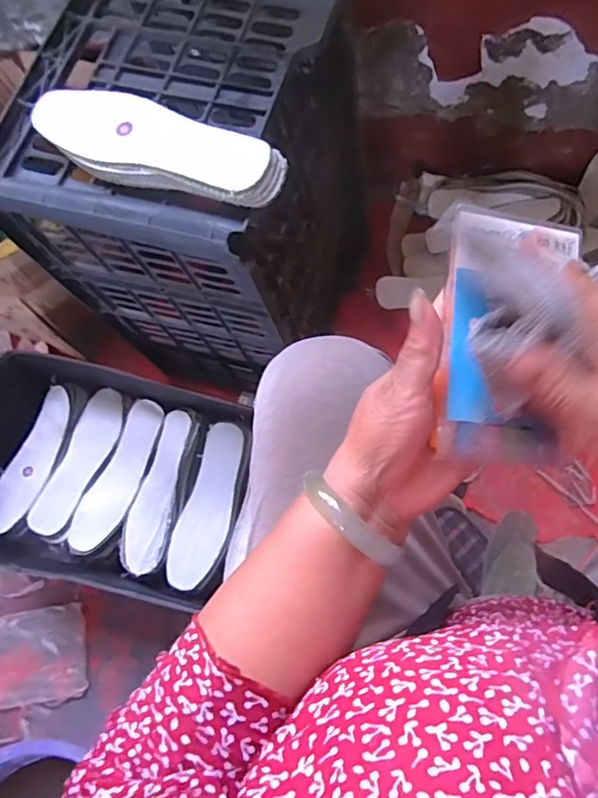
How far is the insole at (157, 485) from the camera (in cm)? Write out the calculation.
Edge pixels: (187, 412), (132, 575)
True size ~ 23.9 cm
Size in pixels = sqrt((187 - 132)**2 + (575 - 412)**2) = 172 px
Focal length ~ 550 px
Distance from the camera = focal length * true size / size in pixels = 550 * 23.9 / 172 = 76.4 cm
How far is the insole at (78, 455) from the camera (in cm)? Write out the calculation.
Edge pixels: (117, 391), (41, 535)
True size ~ 24.2 cm
Size in pixels = sqrt((117 - 41)**2 + (535 - 391)**2) = 163 px
Distance from the camera = focal length * true size / size in pixels = 550 * 24.2 / 163 = 81.7 cm
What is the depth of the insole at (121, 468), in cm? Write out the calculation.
Edge pixels: (159, 405), (79, 553)
True size ~ 24.4 cm
Size in pixels = sqrt((159 - 79)**2 + (553 - 405)**2) = 168 px
Distance from the camera = focal length * true size / size in pixels = 550 * 24.4 / 168 = 79.9 cm
